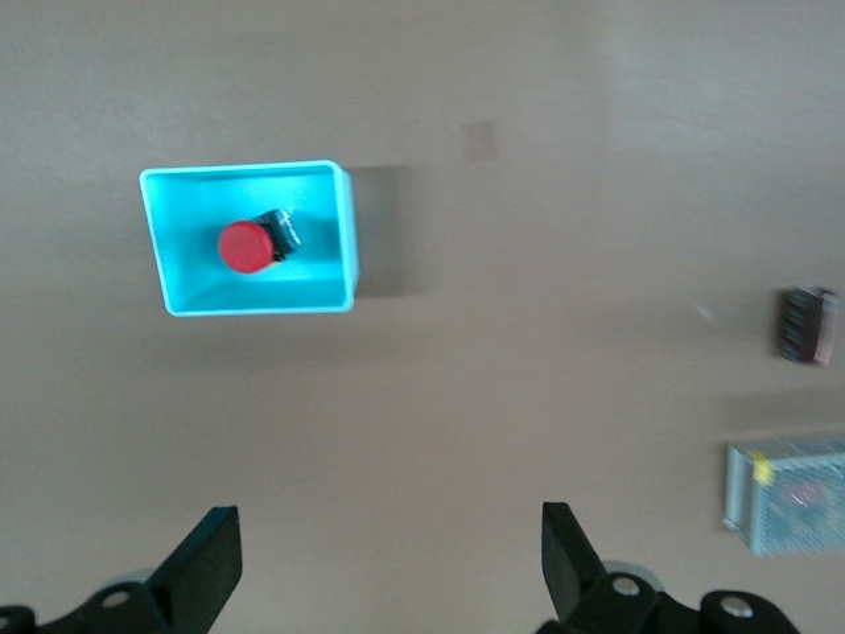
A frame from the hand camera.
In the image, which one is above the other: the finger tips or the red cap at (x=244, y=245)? the red cap at (x=244, y=245)
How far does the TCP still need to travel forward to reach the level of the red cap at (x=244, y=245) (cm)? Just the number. 21.2
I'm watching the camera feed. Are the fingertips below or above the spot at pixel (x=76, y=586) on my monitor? above
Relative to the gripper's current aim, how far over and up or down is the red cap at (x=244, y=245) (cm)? 12.1 left, then 10.0 up
